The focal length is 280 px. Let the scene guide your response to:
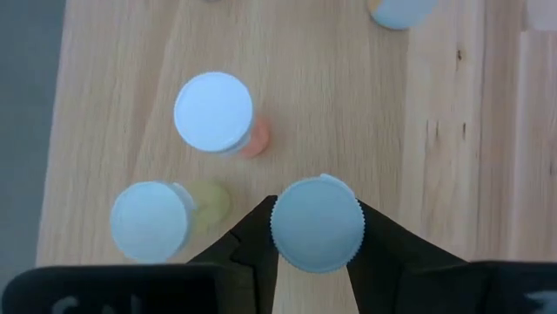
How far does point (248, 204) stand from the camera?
0.150 m

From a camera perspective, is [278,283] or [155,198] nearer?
[155,198]

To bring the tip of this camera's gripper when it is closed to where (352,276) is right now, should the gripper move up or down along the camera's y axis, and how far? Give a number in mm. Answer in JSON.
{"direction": "down", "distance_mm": 17}

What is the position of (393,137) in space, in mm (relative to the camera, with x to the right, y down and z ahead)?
(58, -12, 146)

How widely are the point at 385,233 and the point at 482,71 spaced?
30.1 cm

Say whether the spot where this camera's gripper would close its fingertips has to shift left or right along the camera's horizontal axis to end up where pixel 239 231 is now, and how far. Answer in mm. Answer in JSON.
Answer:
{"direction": "left", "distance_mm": 21}

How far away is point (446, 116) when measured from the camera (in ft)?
0.943

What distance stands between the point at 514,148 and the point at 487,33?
122mm

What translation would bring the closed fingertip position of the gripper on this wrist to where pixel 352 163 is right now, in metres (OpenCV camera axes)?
(0.027, -0.017, 0.037)

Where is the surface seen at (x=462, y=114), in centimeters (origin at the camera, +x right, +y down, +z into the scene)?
(18.6, -4.6, 28.6)

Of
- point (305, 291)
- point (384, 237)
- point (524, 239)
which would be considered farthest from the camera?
point (524, 239)

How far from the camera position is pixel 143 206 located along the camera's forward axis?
0.090 m

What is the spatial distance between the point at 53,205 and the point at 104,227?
0.032m

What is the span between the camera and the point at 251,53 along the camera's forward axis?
155 millimetres

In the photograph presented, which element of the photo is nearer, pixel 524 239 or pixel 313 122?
pixel 313 122

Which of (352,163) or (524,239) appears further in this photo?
(524,239)

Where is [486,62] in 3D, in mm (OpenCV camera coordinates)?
(212, -100, 287)

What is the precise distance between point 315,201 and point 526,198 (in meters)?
0.308

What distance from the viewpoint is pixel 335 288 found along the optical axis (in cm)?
14.4

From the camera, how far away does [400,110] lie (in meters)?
0.146

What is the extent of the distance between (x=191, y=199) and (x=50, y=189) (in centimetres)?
11.9

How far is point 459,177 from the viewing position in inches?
11.14

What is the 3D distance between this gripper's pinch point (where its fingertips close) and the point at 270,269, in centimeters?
3.7

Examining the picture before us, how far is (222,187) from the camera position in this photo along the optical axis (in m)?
0.151

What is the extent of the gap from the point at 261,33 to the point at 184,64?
46mm

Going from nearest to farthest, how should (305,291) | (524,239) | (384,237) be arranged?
(384,237), (305,291), (524,239)

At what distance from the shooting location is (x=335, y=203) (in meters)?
0.078
